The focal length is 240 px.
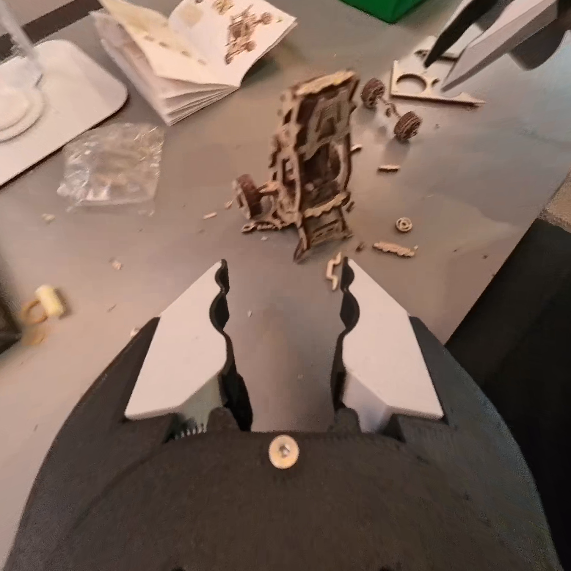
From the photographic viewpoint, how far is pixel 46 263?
0.21m

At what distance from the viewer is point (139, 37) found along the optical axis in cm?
22.5

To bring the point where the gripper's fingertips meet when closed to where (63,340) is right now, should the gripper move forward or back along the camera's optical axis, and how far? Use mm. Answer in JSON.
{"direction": "forward", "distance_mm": 33}

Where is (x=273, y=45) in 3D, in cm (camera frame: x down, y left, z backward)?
(-25.6, 1.3, -25.5)

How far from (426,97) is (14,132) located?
426 mm

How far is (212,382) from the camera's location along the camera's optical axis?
6.7cm

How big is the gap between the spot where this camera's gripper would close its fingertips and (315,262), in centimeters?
5.5

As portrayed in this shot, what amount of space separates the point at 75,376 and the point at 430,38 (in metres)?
0.50

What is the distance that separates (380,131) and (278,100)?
0.11 metres

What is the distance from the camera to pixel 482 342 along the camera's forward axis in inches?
6.93

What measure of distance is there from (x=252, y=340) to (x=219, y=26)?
1.184ft

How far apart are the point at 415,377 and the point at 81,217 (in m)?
0.28

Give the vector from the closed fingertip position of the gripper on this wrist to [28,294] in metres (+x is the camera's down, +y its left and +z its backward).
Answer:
(0.023, 0.212, -0.046)

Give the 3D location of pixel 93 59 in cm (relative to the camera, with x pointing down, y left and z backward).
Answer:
(-27.4, 23.3, -29.1)

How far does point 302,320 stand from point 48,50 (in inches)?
17.65

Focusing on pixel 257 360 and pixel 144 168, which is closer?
pixel 257 360

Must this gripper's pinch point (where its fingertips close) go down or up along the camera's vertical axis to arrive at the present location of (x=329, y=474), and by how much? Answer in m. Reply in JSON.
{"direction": "down", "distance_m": 0.052}

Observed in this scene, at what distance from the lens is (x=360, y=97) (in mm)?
259

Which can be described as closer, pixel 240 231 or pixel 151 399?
pixel 151 399

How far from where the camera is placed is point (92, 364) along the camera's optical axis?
0.18 metres

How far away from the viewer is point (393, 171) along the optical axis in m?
0.23

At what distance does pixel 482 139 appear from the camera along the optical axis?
0.775 ft

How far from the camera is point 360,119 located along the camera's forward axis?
0.25 m

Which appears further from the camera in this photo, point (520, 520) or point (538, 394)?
point (538, 394)

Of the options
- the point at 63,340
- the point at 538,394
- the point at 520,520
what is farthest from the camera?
the point at 63,340

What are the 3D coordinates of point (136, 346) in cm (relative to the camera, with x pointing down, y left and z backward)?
(2.0, 4.8, -7.8)

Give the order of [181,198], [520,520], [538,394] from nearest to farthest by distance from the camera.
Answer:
1. [520,520]
2. [538,394]
3. [181,198]
